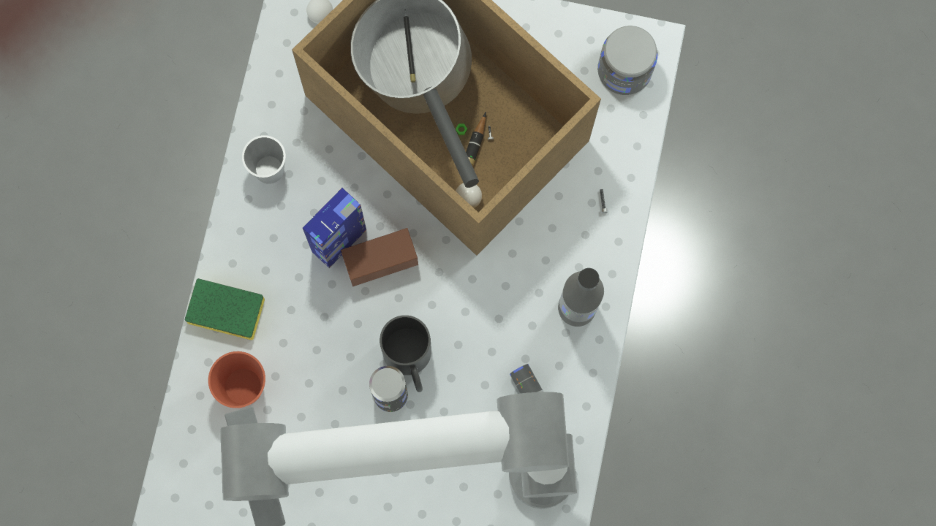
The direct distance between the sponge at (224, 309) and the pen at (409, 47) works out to 0.49 m.
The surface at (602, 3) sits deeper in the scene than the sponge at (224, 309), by 0.92 m.
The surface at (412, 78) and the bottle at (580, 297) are 0.43 m apart.
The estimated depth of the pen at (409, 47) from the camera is 2.51 m.
